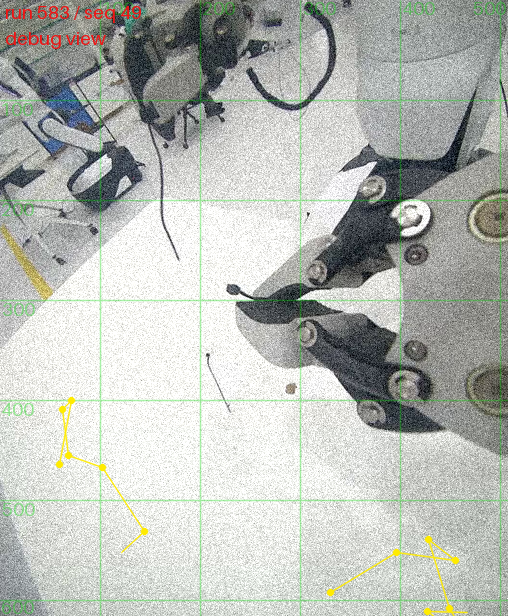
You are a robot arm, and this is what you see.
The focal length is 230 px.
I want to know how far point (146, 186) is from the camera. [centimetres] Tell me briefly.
Point (146, 186) is at a depth of 226.5 cm.
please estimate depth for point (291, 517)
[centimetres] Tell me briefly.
In this image, the depth of point (291, 517) is roughly 19.4 cm.
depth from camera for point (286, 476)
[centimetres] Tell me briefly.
The estimated depth of point (286, 476) from the camera is 21.2 cm.
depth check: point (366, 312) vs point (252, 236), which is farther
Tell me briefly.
Between point (366, 312) and point (252, 236), the object deeper in the scene is point (252, 236).
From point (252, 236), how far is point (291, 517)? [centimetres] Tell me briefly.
Point (252, 236) and point (291, 517) sit about 38.3 cm from each other.
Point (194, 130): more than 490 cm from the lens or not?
no
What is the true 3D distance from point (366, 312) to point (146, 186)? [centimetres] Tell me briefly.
From point (366, 312) to point (146, 186) it is 260.7 cm.
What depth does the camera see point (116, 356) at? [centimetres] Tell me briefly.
Along the camera's viewing axis, point (116, 356) is 35.5 cm out.
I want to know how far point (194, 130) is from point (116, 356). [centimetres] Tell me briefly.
The straight-line distance between point (194, 130) and point (116, 356) is 322.5 cm.
